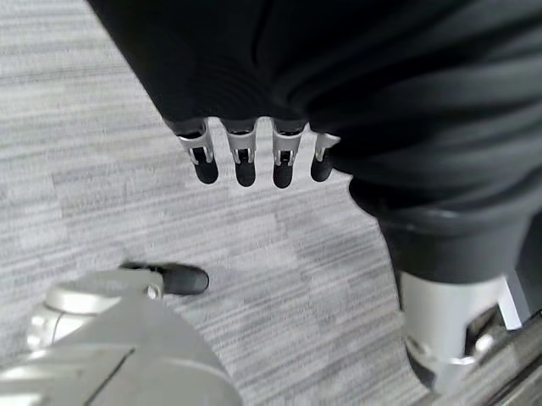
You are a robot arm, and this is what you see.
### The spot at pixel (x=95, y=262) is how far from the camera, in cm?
The depth is 54.1 cm.

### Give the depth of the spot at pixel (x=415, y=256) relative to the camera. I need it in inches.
Around 2.6 in.

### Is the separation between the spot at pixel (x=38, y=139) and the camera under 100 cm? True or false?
true

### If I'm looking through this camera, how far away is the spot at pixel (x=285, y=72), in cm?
It's 5.0 cm away.

